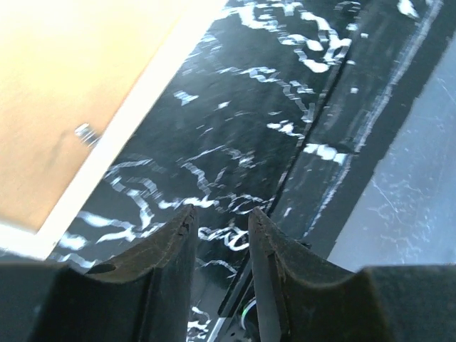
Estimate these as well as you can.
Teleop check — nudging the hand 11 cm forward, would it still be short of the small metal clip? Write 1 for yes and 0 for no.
0
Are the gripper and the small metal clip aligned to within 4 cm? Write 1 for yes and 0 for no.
0
